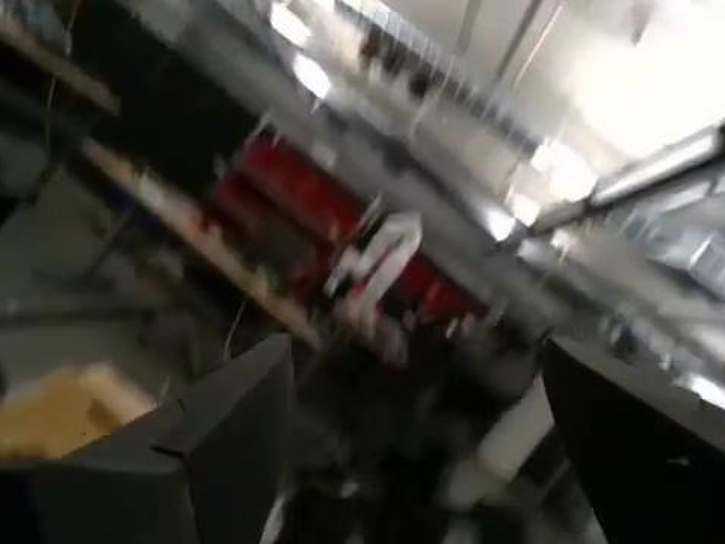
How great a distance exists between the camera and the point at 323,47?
4255 mm

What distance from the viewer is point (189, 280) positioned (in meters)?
3.198

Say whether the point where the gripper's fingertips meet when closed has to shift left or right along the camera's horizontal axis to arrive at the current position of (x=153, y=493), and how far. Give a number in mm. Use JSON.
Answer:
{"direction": "left", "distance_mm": 37}

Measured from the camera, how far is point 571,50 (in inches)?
104.52

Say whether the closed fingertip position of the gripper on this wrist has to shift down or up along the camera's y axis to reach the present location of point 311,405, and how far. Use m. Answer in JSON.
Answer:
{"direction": "down", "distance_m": 0.828}

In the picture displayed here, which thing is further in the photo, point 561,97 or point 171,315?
point 171,315

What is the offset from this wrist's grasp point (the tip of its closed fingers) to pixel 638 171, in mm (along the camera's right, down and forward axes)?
(1324, -508, 2208)

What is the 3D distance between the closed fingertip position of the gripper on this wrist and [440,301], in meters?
4.424

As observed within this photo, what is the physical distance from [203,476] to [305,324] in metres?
2.771

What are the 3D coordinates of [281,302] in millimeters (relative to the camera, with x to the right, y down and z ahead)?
(-467, 180, 2859)

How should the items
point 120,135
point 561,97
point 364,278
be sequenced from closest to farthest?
point 364,278, point 561,97, point 120,135

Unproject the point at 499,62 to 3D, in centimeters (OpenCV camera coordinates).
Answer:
(89.7, -137.1, 317.1)

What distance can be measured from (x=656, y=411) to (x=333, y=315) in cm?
257.2

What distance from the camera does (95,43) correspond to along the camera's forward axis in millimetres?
4037

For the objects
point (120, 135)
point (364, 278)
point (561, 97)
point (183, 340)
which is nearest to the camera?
point (364, 278)

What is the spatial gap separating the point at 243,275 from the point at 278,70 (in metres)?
2.429

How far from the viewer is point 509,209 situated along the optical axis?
13.612ft

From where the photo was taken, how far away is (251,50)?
172.92 inches

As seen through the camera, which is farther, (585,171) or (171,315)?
(171,315)

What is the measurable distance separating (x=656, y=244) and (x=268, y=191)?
2908 millimetres

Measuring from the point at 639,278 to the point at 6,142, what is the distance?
5.079 meters

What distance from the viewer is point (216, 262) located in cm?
274.7

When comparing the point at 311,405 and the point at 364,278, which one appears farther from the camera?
the point at 311,405

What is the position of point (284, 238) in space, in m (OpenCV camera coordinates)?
(-0.540, -0.237, 3.441)

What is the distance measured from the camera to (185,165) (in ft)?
12.913

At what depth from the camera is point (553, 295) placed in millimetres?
4781

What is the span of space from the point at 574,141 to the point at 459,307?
1.845 m
